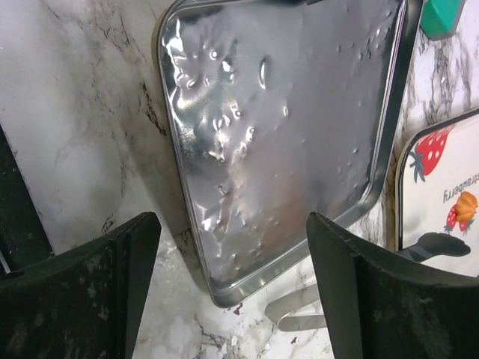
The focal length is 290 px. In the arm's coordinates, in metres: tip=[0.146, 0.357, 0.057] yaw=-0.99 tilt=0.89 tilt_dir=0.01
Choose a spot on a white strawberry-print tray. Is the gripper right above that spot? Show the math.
White strawberry-print tray: at (438, 166)
Spot straight below the gripper: (210, 211)
Error right in the image ≈ 0.309 m
Error up in the image ≈ 0.003 m
Image right, in the arm's axes = (cos(yaw), sin(yaw)) = (cos(-0.99), sin(-0.99)) = (0.549, -0.836)
Image up, in the arm's axes = (-sin(yaw), cos(yaw)) = (0.836, 0.549)
Move = error right × image right + error up × image up = 0.309 × (0.549, -0.836) + 0.003 × (0.836, 0.549) = (0.172, -0.257) m
Goal = tip + move = (0.146, 0.357) + (0.172, -0.257) = (0.318, 0.100) m
Length of the move = √(0.172² + (-0.257)²) = 0.309 m
Lined up (within 0.02 m)? 0.309 ≥ 0.02, so no
